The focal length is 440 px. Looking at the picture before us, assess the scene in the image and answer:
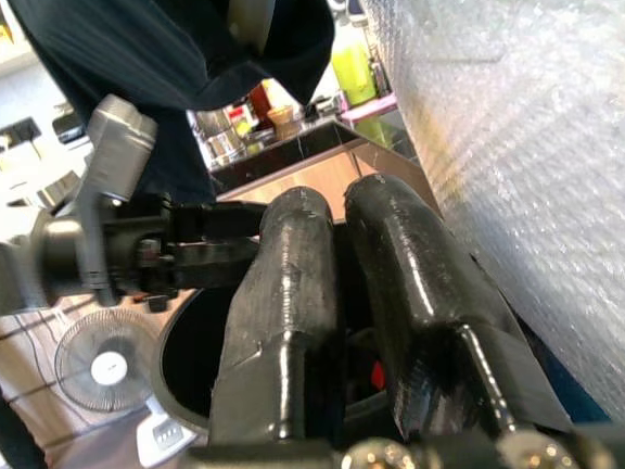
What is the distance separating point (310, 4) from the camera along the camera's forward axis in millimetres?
326

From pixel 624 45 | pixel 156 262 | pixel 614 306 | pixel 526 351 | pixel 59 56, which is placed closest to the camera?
pixel 526 351

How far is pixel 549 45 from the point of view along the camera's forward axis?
117 mm

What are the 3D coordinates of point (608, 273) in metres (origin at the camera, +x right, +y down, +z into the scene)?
(0.092, 0.012, 0.135)

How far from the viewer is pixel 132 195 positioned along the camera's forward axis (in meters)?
0.234

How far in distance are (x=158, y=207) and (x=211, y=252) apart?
3.8 cm

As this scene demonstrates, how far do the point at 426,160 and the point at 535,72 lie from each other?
0.633 feet

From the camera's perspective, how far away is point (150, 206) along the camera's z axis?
240 millimetres

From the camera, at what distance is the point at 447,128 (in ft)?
0.737

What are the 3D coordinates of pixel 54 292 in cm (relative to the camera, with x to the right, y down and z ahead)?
(-14.2, 3.2, 24.3)

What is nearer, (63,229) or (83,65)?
(63,229)

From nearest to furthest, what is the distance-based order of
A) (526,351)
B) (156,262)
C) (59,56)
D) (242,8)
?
(526,351) → (156,262) → (242,8) → (59,56)

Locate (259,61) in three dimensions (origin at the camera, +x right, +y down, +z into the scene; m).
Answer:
(-0.038, -0.124, 0.311)

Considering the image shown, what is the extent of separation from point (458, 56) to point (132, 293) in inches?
7.90

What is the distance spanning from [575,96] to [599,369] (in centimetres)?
11.4

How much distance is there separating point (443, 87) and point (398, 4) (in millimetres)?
55

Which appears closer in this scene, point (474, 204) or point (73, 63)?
point (474, 204)

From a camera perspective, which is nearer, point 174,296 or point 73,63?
point 174,296

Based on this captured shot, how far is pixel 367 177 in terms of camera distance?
0.091m

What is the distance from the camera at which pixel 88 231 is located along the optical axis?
22.3 cm

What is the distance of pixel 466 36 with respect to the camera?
0.529ft

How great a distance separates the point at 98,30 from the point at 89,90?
0.443 feet

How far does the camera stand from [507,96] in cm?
14.8
